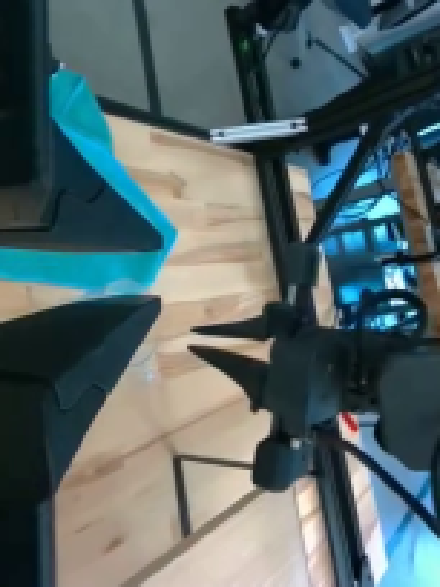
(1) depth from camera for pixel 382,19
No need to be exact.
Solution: I'd estimate 150 inches.
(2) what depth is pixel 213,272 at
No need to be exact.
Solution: 24 inches, roughly.
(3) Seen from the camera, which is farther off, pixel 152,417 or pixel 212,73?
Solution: pixel 212,73
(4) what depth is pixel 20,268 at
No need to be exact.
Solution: Approximately 15 inches.
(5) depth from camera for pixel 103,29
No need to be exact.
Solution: Looks like 66 inches.
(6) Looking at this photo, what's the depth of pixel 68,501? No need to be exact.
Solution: Its depth is about 16 inches.
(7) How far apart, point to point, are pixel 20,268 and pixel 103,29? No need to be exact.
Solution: I get 67 inches.
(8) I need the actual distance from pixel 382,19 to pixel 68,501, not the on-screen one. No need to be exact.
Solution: I'd say 185 inches.
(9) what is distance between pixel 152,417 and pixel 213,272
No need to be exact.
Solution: Just about 8 inches.
